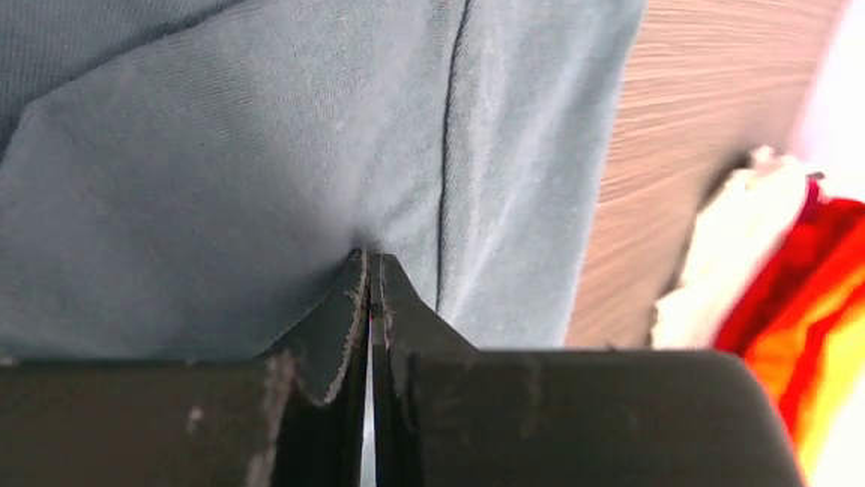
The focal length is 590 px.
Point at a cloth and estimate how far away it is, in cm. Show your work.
Position in the image: (742, 223)
Endpoints: (694, 230), (755, 274)
Apparent size = √((755 − 694)² + (274 − 230)²) = 75 px
Real size ≈ 4.6 cm
Depth = focal length × real size ÷ apparent size = 590 × 4.6 ÷ 75 = 36.2 cm
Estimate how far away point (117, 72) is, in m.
0.094
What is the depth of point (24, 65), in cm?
8.6
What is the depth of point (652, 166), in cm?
28.6
